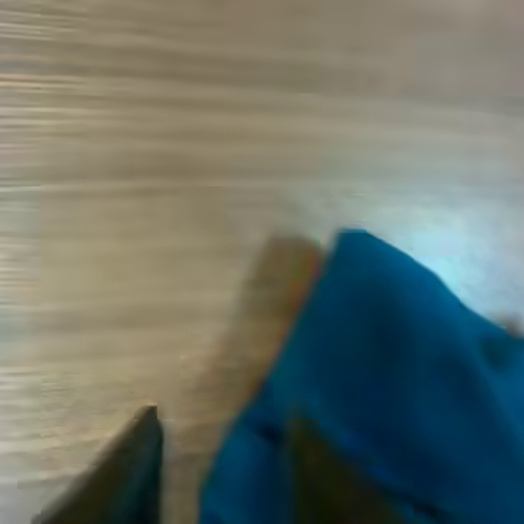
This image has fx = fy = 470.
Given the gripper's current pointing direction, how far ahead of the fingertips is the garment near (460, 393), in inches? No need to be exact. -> The garment near (460, 393): 3 inches.
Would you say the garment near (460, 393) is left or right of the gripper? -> Right, no doubt.
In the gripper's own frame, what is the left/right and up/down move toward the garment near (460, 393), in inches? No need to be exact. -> You'd move 4 inches to the right and 3 inches down.
